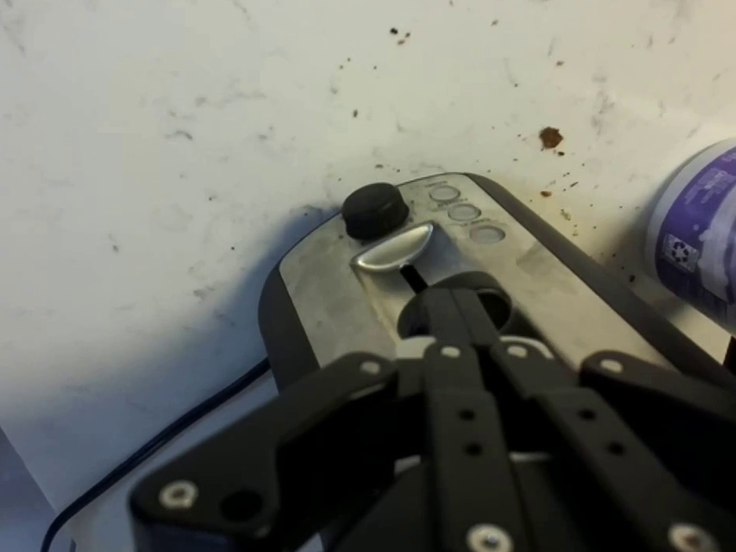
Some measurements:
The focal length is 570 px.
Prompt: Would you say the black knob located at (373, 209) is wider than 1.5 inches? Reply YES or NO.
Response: NO

